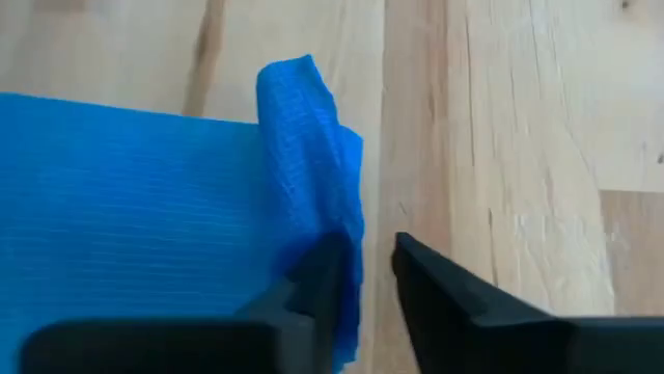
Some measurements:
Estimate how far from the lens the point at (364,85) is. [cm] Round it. 15 cm, roughly.
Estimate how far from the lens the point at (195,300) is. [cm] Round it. 12 cm, roughly.
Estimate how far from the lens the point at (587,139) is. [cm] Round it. 14 cm, roughly.
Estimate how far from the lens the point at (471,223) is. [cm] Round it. 13 cm, roughly.
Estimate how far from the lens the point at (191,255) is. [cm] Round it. 12 cm, roughly.
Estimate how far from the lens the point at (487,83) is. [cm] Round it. 15 cm, roughly.
